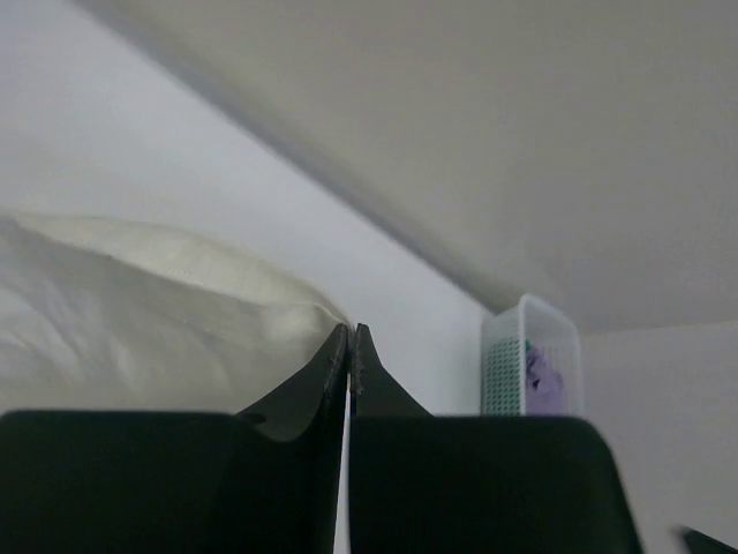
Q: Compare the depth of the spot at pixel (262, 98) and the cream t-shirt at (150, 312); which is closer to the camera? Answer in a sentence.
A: Of the spot at pixel (262, 98) and the cream t-shirt at (150, 312), the lower depth value goes to the cream t-shirt at (150, 312).
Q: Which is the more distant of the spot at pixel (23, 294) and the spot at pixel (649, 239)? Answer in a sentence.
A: Checking the spot at pixel (23, 294) against the spot at pixel (649, 239), the farther from the camera turns out to be the spot at pixel (649, 239).
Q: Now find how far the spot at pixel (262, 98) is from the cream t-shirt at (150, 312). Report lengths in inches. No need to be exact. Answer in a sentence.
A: As the crow flies, the cream t-shirt at (150, 312) to the spot at pixel (262, 98) is 11 in.
